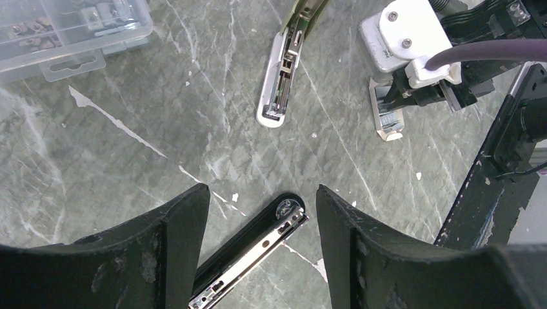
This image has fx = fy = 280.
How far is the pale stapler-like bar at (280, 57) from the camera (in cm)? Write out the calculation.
Physical size ≈ 3.3 cm
Edges: (270, 53), (298, 64)
Size in pixels = sqrt((298 - 270)^2 + (64 - 53)^2) = 30 px
Depth = focal length * physical size / size in pixels = 280 * 3.3 / 30 = 30.8 cm
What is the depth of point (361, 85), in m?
0.341
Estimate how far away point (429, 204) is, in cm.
36.8
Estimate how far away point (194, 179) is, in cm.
27.0
